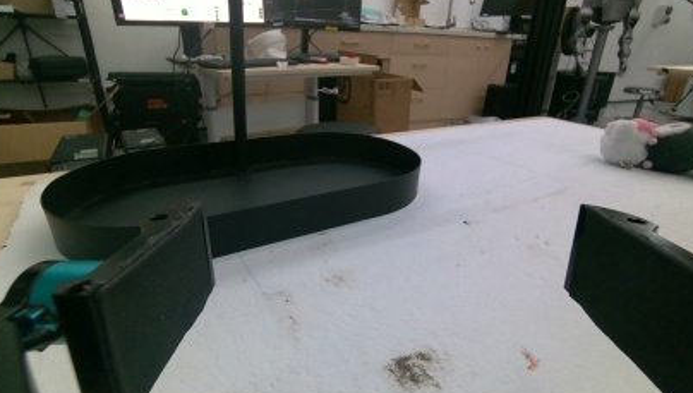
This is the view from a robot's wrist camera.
closest to cam between the toy @ column 661, row 146 and the black oval tray @ column 235, row 193? -> That would be the black oval tray.
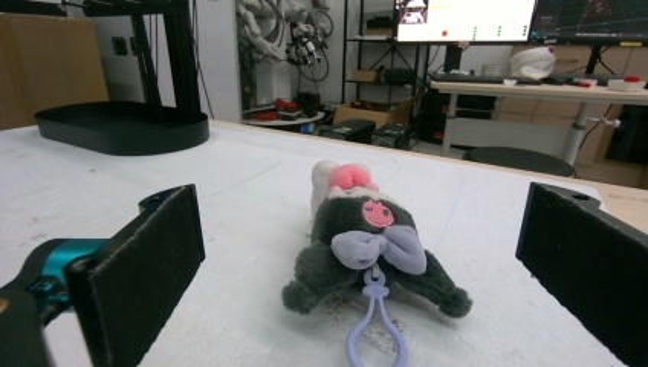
closest to cam between the toy @ column 367, row 248 and the spot at pixel column 459, row 28? -> That would be the toy @ column 367, row 248.
